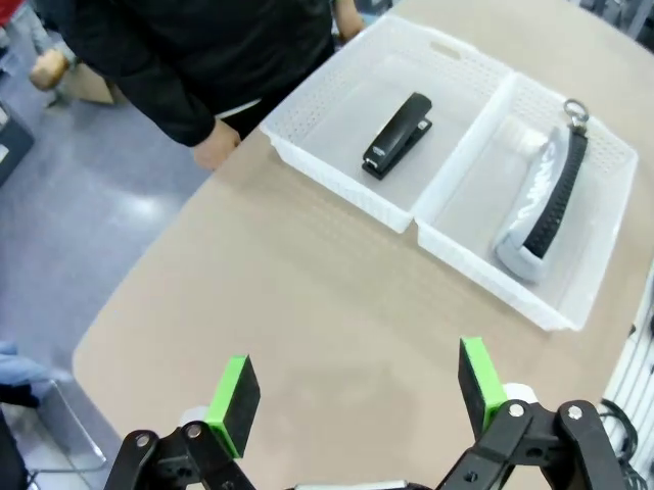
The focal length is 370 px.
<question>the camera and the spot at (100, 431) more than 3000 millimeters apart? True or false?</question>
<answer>false</answer>
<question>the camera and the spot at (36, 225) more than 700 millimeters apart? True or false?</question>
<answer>true</answer>
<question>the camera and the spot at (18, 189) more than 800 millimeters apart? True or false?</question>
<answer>true</answer>
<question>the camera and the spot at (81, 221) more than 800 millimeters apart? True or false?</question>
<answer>true</answer>
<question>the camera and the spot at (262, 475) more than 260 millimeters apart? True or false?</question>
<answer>true</answer>
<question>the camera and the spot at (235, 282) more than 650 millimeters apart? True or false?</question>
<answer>false</answer>
